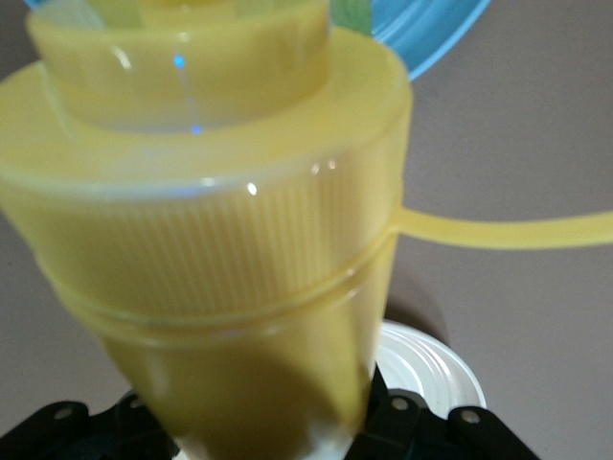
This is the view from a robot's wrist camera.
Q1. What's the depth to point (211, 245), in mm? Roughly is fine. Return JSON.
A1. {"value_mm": 109}

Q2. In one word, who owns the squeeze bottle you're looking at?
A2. Unknown

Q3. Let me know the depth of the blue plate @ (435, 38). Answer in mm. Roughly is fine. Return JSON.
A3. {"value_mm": 148}

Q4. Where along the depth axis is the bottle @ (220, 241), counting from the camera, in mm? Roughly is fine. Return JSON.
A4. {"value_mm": 110}

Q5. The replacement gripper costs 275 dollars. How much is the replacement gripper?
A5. 275 dollars

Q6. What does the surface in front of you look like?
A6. It is a plain, smooth-looking grey surface.

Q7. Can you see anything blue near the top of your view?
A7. Yes, part of a round blue object is visible at the top.

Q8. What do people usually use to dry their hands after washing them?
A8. A towel

